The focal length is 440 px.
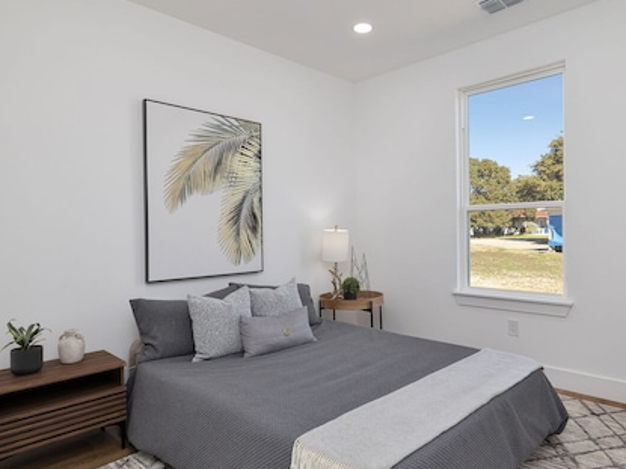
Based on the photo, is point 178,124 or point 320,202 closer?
point 178,124

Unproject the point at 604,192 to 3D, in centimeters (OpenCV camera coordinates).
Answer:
(210, -30, 295)

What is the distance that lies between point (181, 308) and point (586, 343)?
9.51 ft

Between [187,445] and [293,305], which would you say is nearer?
[187,445]

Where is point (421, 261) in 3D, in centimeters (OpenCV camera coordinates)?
(106, 26, 410)

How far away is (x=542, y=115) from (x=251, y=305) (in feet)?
8.97

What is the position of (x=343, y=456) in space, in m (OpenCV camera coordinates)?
(0.11, 0.80, 1.57)

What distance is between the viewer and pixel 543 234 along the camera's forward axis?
3.36 metres

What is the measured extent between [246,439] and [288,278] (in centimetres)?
221

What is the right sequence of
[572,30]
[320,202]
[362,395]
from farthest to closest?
[320,202], [572,30], [362,395]

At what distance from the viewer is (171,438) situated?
2332 millimetres

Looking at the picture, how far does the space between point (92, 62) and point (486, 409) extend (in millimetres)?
3090

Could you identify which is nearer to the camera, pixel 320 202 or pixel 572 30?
pixel 572 30

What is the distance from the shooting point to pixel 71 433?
244cm

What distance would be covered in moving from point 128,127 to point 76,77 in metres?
0.41

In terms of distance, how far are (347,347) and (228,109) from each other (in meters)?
2.13

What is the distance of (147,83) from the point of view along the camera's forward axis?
10.5 feet

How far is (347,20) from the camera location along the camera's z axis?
3293mm

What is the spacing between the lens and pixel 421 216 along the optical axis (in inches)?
161

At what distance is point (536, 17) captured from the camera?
10.4ft

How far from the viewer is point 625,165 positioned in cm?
285

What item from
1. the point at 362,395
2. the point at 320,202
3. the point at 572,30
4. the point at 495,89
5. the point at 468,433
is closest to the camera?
the point at 468,433

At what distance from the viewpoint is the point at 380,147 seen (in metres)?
4.45
